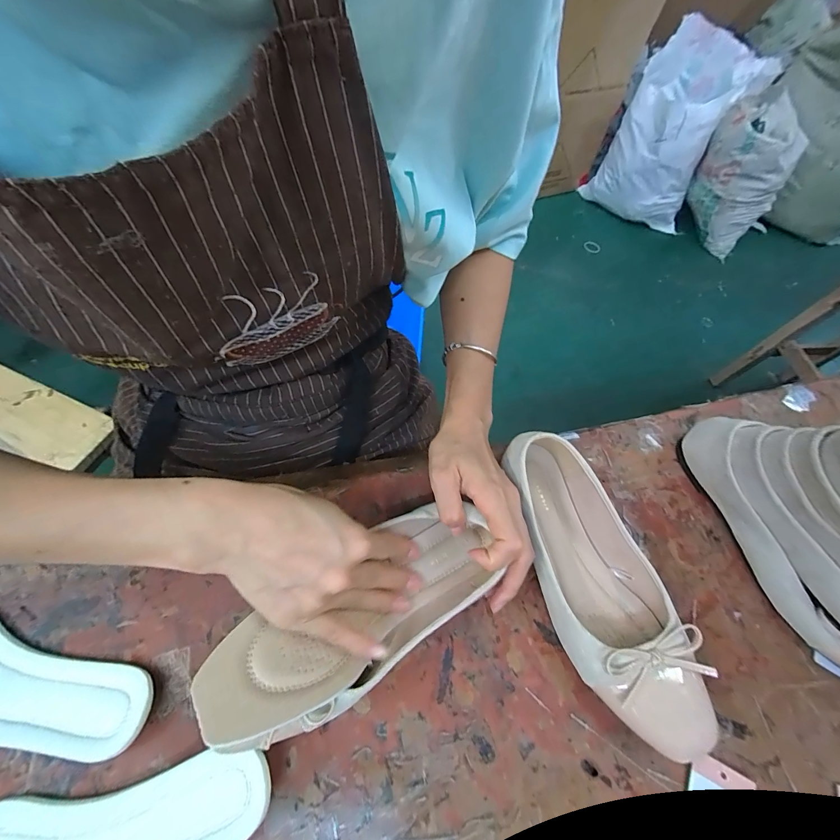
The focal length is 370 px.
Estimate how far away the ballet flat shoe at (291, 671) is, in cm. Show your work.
Edge pixels: (199, 730), (487, 532)
Actual size parallel to the image plane ≈ 24.3 cm
Size in pixels = √((487 - 199)² + (730 - 532)²) = 349 px
Distance from the camera = focal length · actual size / size in pixels = 370 · 24.3 / 349 = 25.8 cm
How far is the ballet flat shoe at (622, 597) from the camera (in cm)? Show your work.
Edge pixels: (508, 446), (710, 753)
Actual size parallel to the image plane ≈ 28.8 cm
Size in pixels = √((710 - 508)² + (753 - 446)²) = 367 px
Distance from the camera = focal length · actual size / size in pixels = 370 · 28.8 / 367 = 29.0 cm
